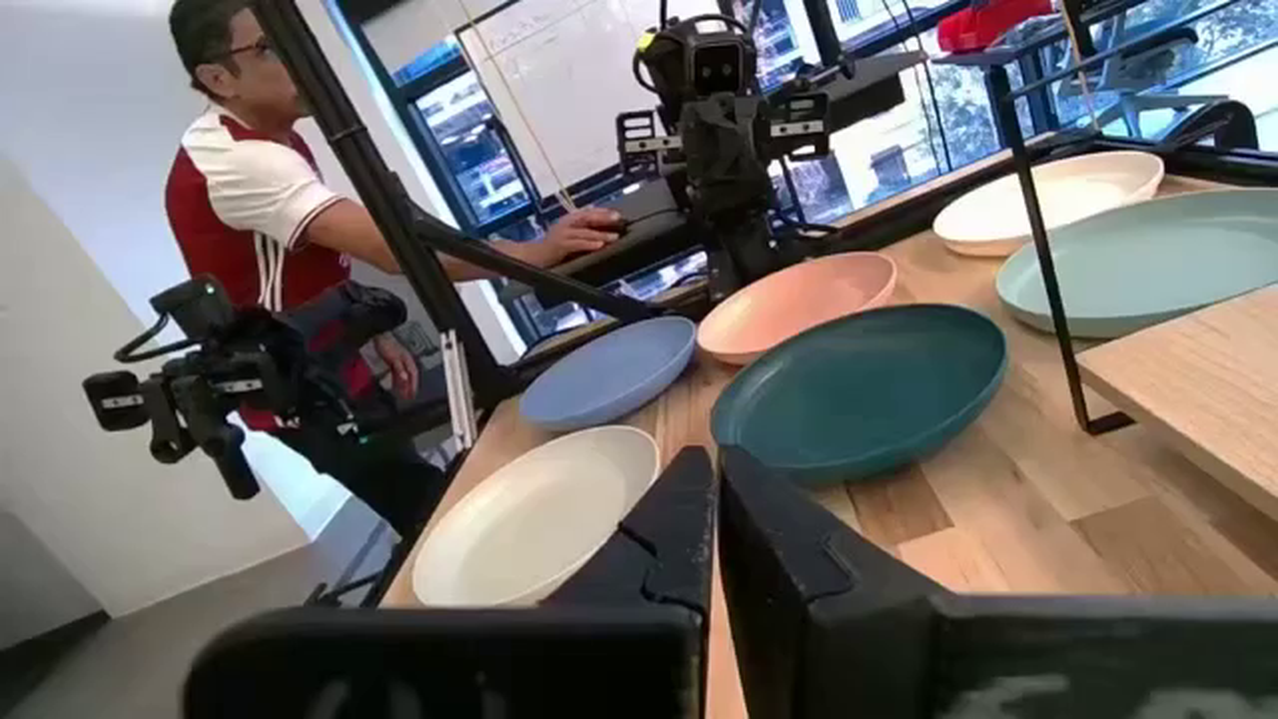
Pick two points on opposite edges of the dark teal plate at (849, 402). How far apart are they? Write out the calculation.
Real size ≈ 19.5 cm
Edges: (718, 443), (1004, 347)
Size in the image = √((1004 − 718)² + (443 − 347)²) = 302 px
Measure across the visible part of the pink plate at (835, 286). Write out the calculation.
Real size ≈ 19.9 cm
Edges: (699, 344), (892, 262)
Size in the image = √((892 − 699)² + (344 − 262)²) = 210 px
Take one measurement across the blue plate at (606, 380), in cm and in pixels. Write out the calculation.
Real size ≈ 18.5 cm
Edges: (528, 418), (694, 335)
Size in the image = √((694 − 528)² + (418 − 335)²) = 186 px
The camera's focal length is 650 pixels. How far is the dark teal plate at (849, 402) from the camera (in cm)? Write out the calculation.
Depth = focal length × real size / size in the image = 650 × 19.5 / 302 = 42.0 cm
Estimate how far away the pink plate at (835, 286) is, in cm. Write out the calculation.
Depth = focal length × real size / size in the image = 650 × 19.9 / 210 = 61.6 cm
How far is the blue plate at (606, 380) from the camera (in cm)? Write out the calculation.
Depth = focal length × real size / size in the image = 650 × 18.5 / 186 = 64.7 cm
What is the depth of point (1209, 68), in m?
2.937
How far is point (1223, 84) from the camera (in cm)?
296.1
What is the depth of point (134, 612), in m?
2.871
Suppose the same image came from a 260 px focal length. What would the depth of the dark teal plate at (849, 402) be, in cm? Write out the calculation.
Depth = focal length × real size / size in the image = 260 × 19.5 / 302 = 16.8 cm
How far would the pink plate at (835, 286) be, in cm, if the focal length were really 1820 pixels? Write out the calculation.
Depth = focal length × real size / size in the image = 1820 × 19.9 / 210 = 172.5 cm
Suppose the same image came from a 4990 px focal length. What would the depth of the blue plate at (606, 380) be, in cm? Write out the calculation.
Depth = focal length × real size / size in the image = 4990 × 18.5 / 186 = 496.3 cm
